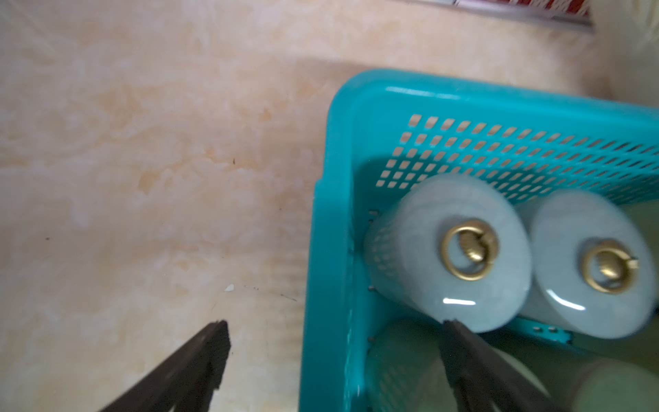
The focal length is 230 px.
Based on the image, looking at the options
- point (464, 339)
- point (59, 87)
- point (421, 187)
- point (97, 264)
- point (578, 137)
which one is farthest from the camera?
point (59, 87)

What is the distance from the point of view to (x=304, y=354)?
0.09 m

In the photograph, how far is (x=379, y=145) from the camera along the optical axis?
160mm

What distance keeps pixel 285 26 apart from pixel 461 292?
0.937 ft

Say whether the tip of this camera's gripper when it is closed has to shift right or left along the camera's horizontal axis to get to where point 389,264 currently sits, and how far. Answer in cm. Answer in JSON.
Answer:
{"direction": "right", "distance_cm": 3.3}

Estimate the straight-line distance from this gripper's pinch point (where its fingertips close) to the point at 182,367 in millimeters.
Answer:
52

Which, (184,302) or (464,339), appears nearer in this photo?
(464,339)

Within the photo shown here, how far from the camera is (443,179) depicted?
13.1 cm

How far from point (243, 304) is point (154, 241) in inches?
3.36

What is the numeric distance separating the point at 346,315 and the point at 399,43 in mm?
286

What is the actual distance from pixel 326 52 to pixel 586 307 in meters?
0.28

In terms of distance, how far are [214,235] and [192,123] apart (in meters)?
0.10

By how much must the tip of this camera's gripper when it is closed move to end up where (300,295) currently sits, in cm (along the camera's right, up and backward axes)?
(-2.6, -2.0, -9.5)

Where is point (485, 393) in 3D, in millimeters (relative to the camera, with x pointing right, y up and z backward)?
(47, -54, -70)

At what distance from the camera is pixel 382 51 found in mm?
261

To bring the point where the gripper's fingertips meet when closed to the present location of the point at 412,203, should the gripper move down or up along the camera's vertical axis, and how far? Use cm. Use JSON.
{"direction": "up", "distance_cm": 5.1}

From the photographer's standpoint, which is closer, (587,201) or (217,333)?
(217,333)

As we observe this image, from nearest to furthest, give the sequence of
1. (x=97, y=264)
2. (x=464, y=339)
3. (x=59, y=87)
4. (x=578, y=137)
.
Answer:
(x=464, y=339) < (x=578, y=137) < (x=97, y=264) < (x=59, y=87)

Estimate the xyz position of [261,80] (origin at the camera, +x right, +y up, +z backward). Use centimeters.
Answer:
(-7.1, 11.6, -23.3)

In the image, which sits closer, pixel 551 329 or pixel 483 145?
pixel 483 145

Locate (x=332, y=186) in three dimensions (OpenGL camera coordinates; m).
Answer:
(0.000, 0.007, -0.104)

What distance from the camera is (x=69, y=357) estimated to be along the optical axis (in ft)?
0.53

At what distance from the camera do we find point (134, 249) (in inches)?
7.18

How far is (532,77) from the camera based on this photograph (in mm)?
281

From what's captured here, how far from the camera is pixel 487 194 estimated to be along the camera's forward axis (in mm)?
127

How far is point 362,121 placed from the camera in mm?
134

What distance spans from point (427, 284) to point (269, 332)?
130 mm
